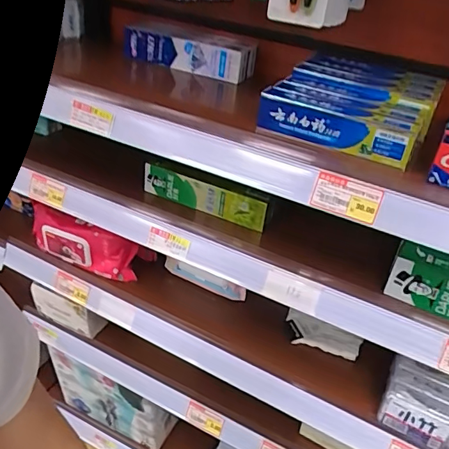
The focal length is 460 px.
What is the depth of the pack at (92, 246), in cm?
76.9
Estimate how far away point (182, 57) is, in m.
0.676
